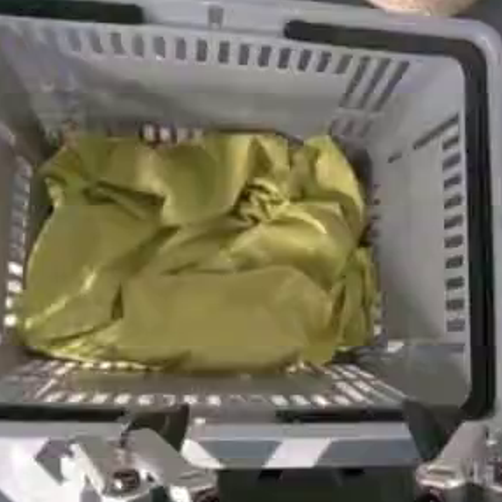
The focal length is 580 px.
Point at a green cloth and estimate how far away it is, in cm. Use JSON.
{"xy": [199, 269], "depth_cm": 51.3}
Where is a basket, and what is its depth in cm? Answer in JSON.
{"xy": [20, 57], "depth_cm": 43.2}
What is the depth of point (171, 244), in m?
0.518
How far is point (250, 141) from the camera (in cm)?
52.1
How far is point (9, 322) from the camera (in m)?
0.492
